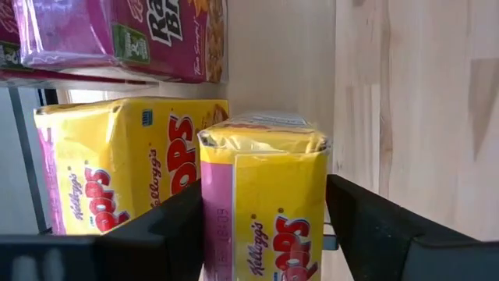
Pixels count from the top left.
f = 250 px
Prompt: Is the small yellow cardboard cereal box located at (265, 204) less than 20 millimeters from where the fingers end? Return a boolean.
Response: False

